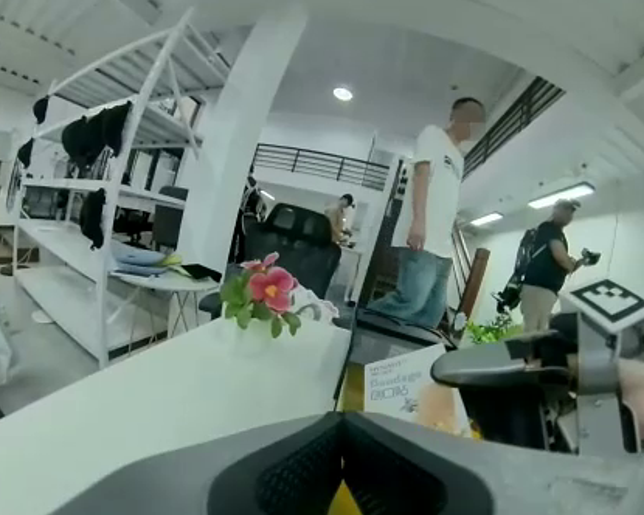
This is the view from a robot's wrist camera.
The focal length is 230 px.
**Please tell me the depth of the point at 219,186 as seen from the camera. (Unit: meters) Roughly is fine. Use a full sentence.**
The point at 219,186 is at a depth of 1.3 m.

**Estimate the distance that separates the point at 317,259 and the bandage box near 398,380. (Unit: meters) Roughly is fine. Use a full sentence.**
The bandage box near 398,380 lies at a distance from the point at 317,259 of about 1.1 m.

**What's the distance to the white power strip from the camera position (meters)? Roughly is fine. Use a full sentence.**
The camera can't see the white power strip from here.

